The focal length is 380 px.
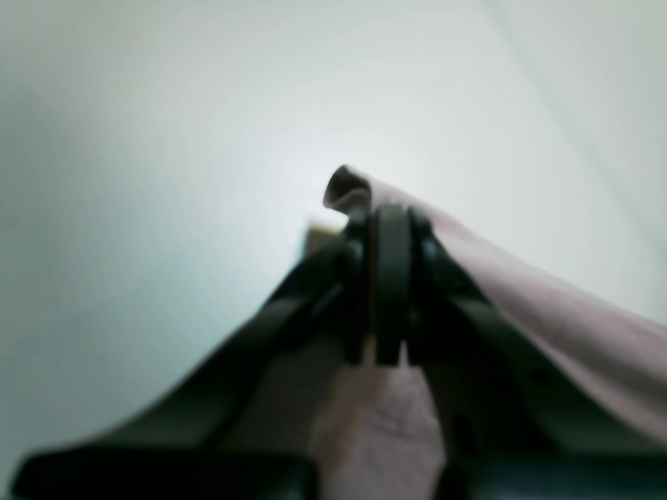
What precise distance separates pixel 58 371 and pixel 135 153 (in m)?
0.101

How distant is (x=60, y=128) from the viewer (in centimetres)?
19.2

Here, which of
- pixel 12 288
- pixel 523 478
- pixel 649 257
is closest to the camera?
pixel 523 478

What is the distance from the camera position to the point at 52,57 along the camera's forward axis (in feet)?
0.660

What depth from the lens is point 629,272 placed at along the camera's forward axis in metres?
0.221

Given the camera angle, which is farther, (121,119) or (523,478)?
(121,119)

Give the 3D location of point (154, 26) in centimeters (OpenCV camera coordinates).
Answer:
(-9.4, -11.9, 21.5)

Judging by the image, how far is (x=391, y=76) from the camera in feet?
0.760

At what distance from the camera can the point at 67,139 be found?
19.1cm

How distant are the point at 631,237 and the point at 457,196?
0.422ft

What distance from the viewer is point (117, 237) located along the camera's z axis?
182 millimetres

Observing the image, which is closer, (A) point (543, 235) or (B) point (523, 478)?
(B) point (523, 478)

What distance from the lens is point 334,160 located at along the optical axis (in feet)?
0.689

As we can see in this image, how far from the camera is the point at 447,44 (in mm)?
247

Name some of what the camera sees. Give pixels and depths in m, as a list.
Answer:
- t-shirt (622, 362): 0.197 m
- white table (101, 209): 0.184 m

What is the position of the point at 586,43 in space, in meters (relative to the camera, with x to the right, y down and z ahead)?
(0.197, -0.162, 0.272)

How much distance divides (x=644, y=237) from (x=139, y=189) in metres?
0.304
